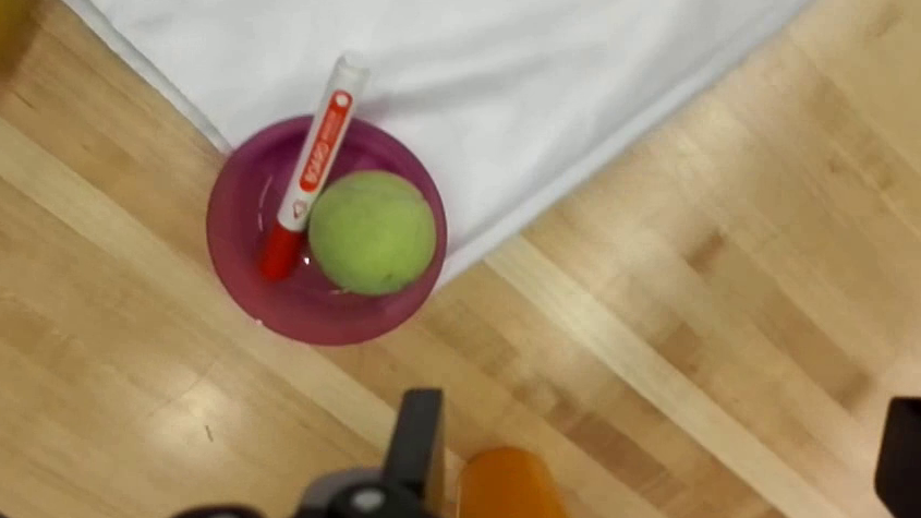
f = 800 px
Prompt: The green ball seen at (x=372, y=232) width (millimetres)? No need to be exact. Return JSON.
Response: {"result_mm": 64}

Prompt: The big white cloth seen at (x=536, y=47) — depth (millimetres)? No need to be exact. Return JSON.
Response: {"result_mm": 432}

